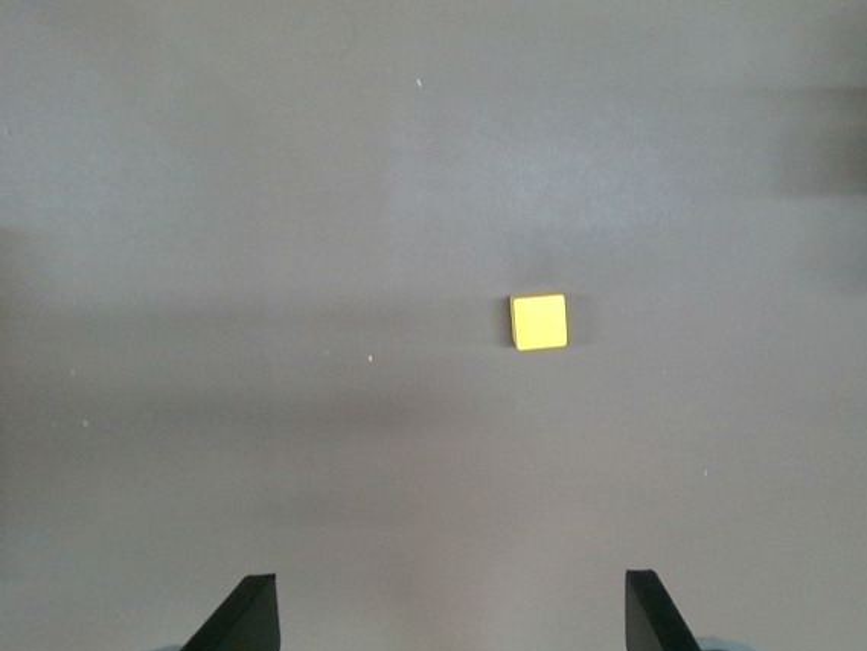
Input: Horizontal and vertical move so the jaws point at the yellow block at 540,327 in cm? No need to be exact. Don't use digits.
Output: Six centimetres right and five centimetres up.
Input: From where this photo was taken, how far away is the yellow block at 540,327 in cm? No need to be exact. Don't use digits.
Output: Fifty-seven centimetres.
